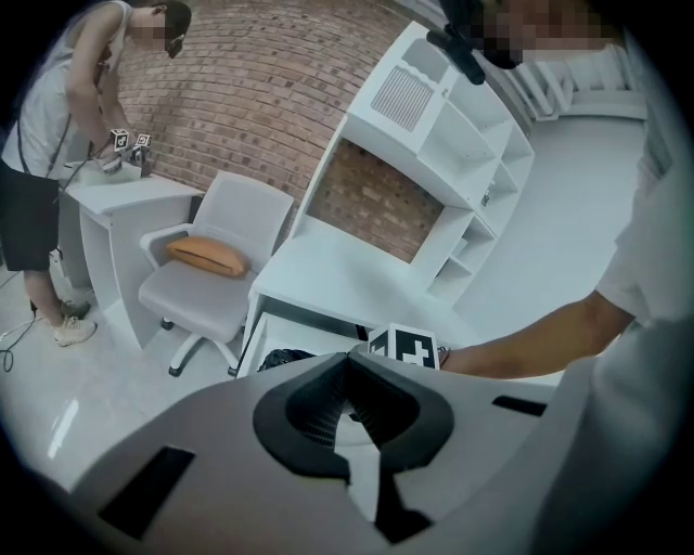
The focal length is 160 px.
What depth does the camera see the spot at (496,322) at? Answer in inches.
Somewhere near 25.7 in.
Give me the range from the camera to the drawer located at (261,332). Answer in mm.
The camera is 348 mm from the drawer located at (261,332).
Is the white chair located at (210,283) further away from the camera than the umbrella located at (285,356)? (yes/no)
yes
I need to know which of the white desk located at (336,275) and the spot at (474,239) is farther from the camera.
The spot at (474,239) is more distant.
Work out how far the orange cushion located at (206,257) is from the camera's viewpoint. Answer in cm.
I'd say 57.9 cm.
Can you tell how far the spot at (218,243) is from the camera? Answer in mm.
Approximately 642 mm.
